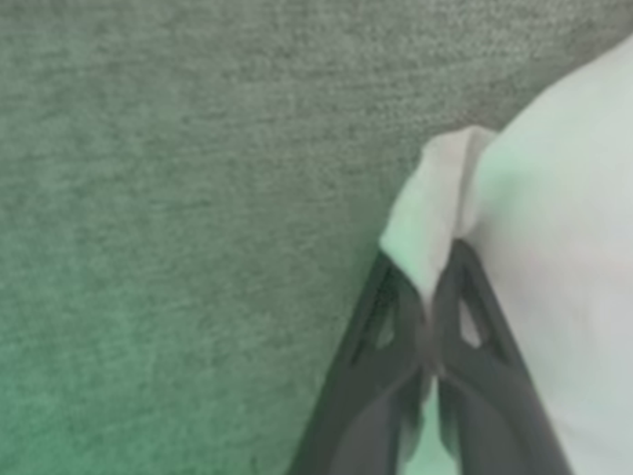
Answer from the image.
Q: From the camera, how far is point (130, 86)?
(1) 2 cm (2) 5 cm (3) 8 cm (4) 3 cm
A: 3
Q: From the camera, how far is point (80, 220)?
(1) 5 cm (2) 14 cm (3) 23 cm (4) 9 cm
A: 4
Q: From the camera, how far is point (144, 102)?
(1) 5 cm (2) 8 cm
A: 2
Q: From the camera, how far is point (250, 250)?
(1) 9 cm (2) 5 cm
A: 1
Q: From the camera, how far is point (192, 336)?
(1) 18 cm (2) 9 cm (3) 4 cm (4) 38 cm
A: 2
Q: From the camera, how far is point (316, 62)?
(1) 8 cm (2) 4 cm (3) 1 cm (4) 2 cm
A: 1
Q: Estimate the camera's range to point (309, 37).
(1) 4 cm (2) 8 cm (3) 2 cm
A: 2
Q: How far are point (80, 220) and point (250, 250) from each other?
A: 2 cm
